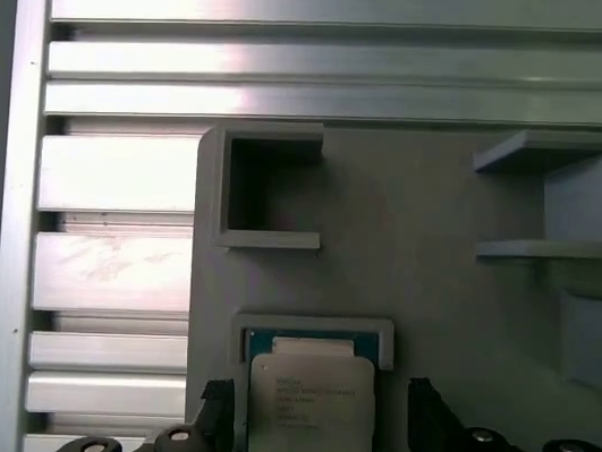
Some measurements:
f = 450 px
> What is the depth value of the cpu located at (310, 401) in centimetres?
15.5
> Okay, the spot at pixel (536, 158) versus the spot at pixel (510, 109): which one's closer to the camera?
spot at pixel (536, 158)
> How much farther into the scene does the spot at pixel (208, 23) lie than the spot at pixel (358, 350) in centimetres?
2.5
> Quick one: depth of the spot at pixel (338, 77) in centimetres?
18.5
